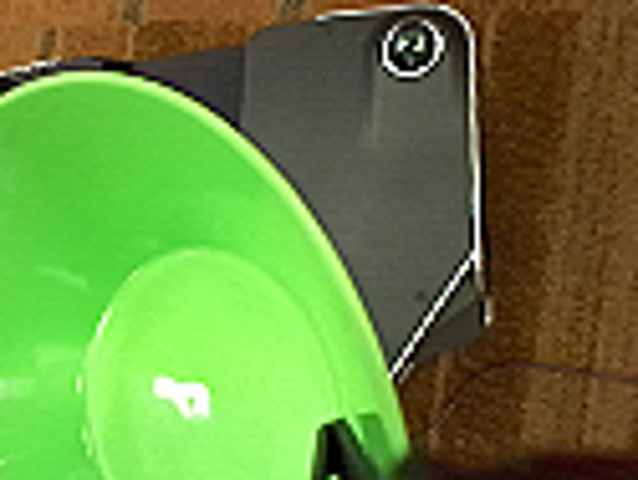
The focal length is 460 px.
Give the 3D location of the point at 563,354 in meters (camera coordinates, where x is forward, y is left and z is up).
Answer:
(0.646, -0.328, -0.155)

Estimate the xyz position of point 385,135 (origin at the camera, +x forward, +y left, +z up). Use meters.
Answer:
(0.439, -0.061, 0.098)

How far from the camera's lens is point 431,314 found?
1.344 ft

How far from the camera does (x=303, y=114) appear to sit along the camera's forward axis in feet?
1.499

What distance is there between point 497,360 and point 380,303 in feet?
1.084

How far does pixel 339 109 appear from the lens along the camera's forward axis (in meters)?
0.450

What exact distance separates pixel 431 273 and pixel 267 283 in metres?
0.283

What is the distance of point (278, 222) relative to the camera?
0.429ft

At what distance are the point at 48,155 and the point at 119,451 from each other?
0.374ft

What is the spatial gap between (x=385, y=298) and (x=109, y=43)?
2.551 ft

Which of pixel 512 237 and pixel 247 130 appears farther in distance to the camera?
pixel 512 237

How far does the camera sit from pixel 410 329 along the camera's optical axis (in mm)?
408

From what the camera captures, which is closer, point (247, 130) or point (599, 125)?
point (247, 130)

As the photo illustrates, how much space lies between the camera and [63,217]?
6.59 inches

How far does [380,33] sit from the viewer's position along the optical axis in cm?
44.5

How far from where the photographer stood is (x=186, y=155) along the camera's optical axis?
0.461 ft

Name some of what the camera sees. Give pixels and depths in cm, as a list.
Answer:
- green bowl (114, 293): 18.2 cm

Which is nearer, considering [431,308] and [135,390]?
[135,390]
